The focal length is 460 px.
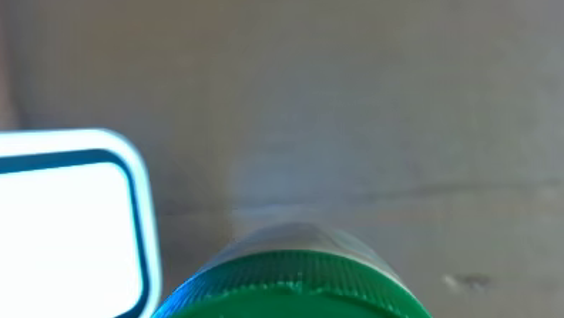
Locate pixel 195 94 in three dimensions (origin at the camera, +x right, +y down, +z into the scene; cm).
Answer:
(-4.6, -3.4, 25.1)

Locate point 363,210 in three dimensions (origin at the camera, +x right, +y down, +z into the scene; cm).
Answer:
(4.1, 2.6, 23.0)

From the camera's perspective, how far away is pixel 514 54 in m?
0.210

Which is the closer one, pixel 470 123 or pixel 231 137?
pixel 470 123

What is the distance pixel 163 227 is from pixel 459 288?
0.159 meters

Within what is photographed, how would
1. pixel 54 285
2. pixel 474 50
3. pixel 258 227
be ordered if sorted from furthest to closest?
pixel 258 227 → pixel 474 50 → pixel 54 285

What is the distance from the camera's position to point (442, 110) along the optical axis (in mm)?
219

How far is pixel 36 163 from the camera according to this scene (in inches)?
6.48

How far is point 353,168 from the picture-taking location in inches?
9.10

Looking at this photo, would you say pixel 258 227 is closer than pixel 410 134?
No

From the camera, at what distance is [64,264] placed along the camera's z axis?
0.167 meters

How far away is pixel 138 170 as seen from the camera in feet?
0.660

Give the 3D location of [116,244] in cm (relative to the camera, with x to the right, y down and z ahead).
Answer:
(-6.6, 3.4, 18.5)

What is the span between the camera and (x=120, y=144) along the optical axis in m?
0.197

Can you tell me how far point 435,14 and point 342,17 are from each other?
0.044 m

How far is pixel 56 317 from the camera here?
16.3cm

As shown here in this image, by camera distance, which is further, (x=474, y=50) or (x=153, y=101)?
(x=153, y=101)

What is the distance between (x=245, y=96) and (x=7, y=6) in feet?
0.458

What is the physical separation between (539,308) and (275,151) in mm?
150

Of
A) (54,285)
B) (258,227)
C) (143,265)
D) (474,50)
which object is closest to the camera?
(54,285)

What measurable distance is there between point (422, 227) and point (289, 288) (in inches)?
6.83

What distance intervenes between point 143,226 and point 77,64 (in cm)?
11.6

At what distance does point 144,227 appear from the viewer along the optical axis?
0.649 feet
